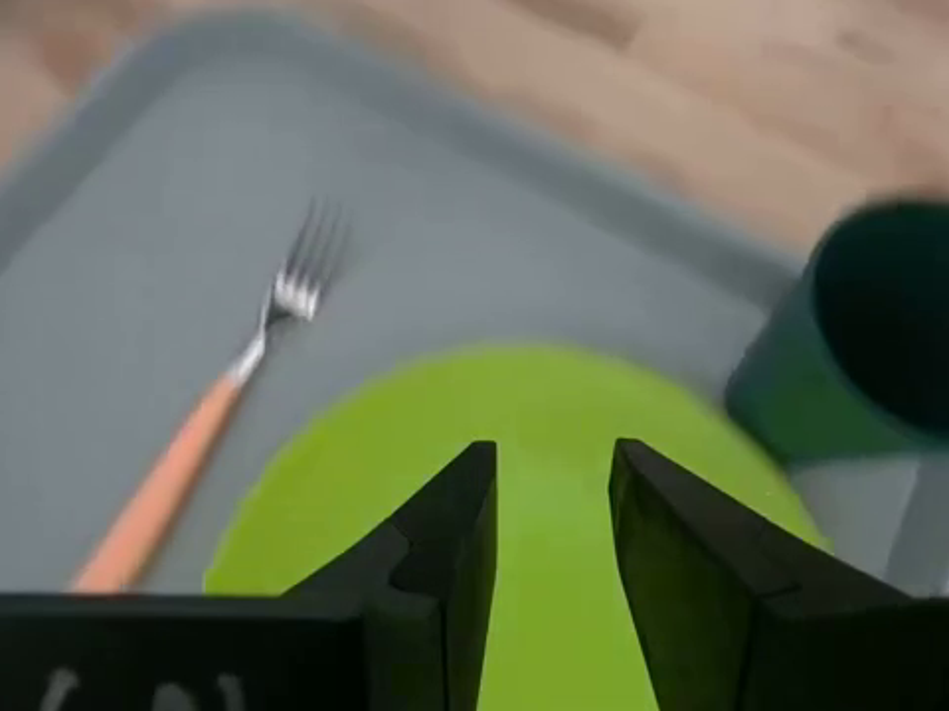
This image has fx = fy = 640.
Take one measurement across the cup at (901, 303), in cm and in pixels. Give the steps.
Actual size ≈ 7.7 cm
Edges: (894, 200), (913, 452)
Apparent size = √((913 − 894)² + (452 − 200)²) = 253 px
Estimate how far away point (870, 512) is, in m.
0.269
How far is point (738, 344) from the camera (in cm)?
29.8
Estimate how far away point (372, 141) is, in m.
0.334
